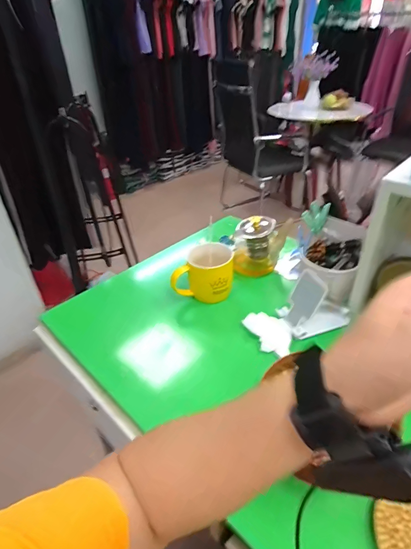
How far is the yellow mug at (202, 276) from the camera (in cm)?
64.5
